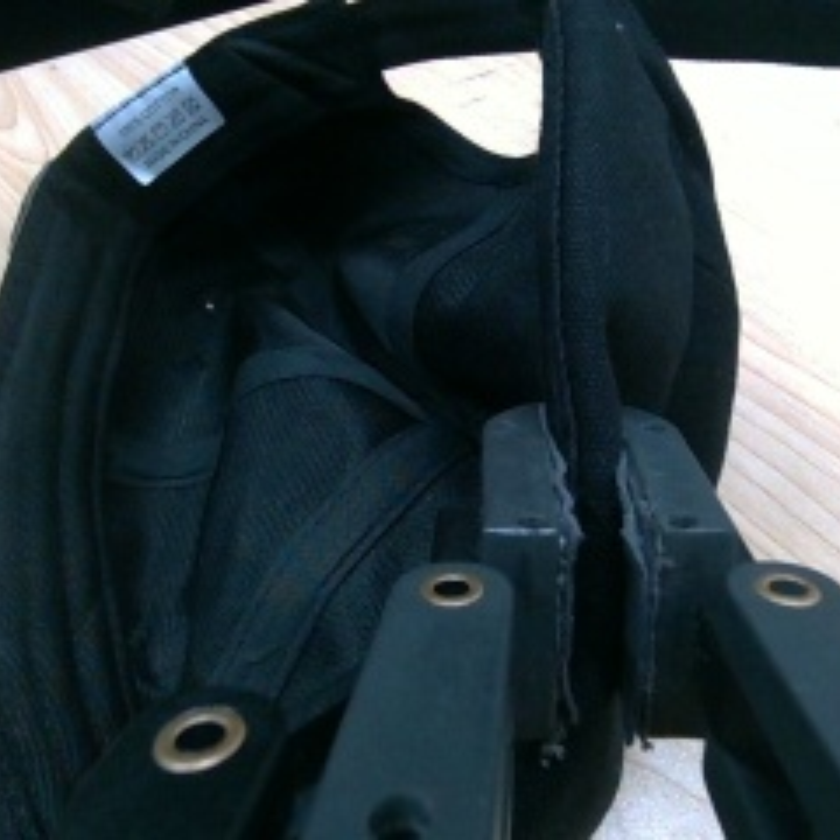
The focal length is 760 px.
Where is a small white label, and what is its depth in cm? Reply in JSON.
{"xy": [159, 124], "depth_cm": 19.6}
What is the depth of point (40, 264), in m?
0.19
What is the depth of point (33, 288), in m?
0.19
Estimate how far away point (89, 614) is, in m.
0.15
